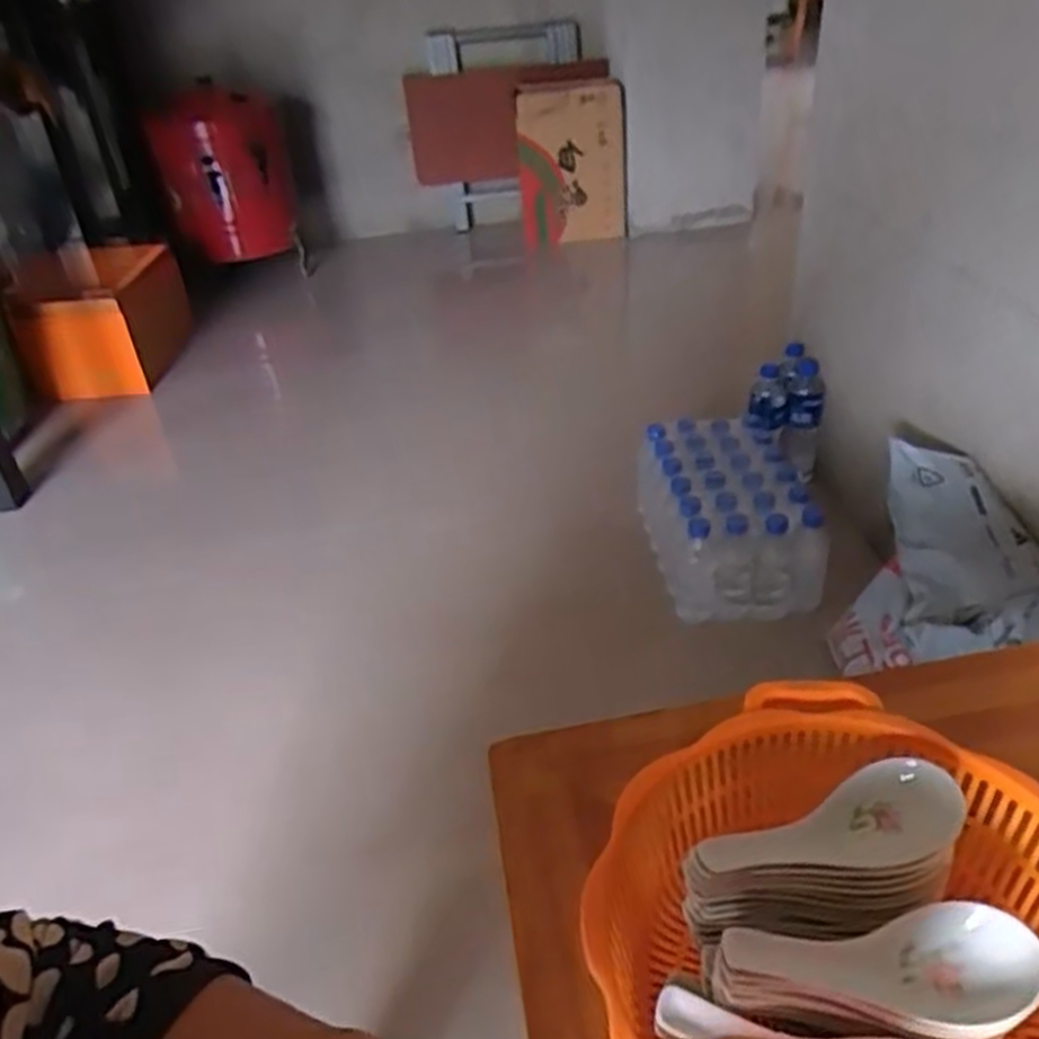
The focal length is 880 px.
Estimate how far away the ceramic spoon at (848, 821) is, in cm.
38.1
